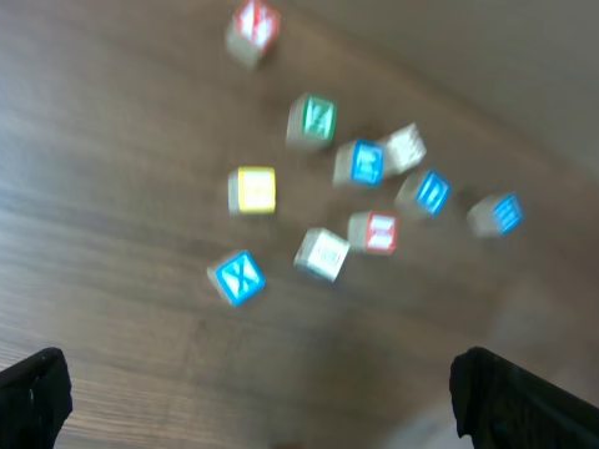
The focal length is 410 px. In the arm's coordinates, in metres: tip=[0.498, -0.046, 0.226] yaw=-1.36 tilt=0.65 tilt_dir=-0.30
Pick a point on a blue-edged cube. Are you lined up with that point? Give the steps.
Blue-edged cube: at (235, 275)
Spot straight below the gripper: (158, 297)
Error right in the picture ≈ 0.053 m
Error up in the picture ≈ 0.017 m
Picture right, in the arm's axes = (cos(yaw), sin(yaw)) = (cos(-1.36), sin(-1.36)) = (0.209, -0.978)
Picture up, in the arm's axes = (-sin(yaw), cos(yaw)) = (0.978, 0.209)
Move = error right * picture right + error up * picture up = 0.053 * (0.209, -0.978) + 0.017 * (0.978, 0.209) = (0.028, -0.048) m
New position = tip + move = (0.498, -0.046) + (0.028, -0.048) = (0.526, -0.094) m
Length of the move = sqrt(0.028^2 + (-0.048)^2) = 0.056 m
Lined up (within 0.02 m)? 0.056 >= 0.02, so no
